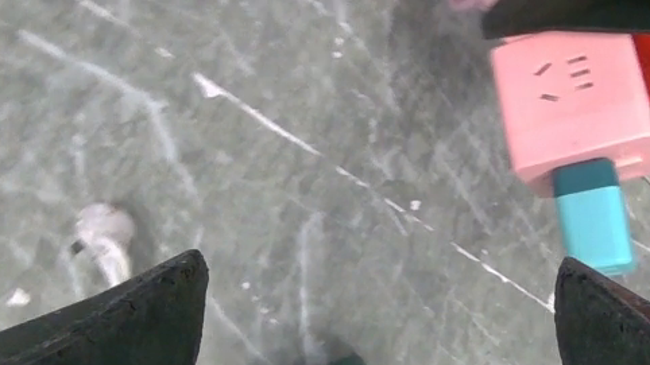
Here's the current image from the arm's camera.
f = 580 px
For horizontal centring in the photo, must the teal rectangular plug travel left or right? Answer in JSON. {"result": "left"}
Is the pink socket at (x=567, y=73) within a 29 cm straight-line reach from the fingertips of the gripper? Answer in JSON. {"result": true}
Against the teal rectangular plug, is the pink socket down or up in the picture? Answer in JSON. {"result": "up"}
